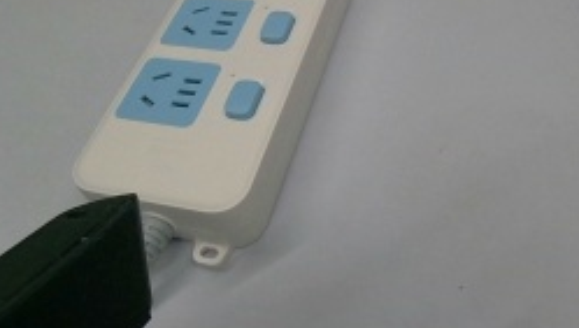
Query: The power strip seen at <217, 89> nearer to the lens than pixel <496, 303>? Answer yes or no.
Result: No
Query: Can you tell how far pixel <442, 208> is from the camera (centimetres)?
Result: Around 18.9 centimetres
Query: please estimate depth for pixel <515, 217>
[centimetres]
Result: Around 18.1 centimetres
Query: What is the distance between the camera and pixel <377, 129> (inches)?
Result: Around 8.6 inches
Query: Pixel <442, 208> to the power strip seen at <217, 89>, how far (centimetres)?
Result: Around 10.0 centimetres
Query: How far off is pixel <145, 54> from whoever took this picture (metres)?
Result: Around 0.230 metres
